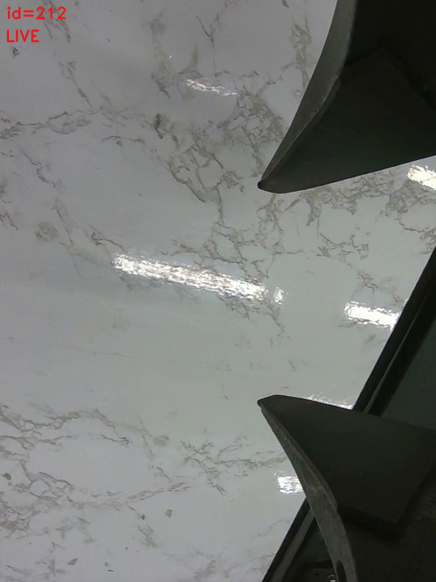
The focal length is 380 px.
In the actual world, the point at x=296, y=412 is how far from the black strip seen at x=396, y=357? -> About 246 mm.
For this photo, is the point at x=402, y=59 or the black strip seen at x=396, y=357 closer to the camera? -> The nearer one is the point at x=402, y=59.
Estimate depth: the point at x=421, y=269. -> 300 mm or so.
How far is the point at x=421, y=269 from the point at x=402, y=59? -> They're about 271 mm apart.
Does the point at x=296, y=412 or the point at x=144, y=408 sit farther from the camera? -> The more distant is the point at x=144, y=408.
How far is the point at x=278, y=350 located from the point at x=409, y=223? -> Roughly 140 mm.
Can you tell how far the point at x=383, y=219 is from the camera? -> 276 mm.
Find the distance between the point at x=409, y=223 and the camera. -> Looks like 281 mm.
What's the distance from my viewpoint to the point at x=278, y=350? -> Around 305 mm.
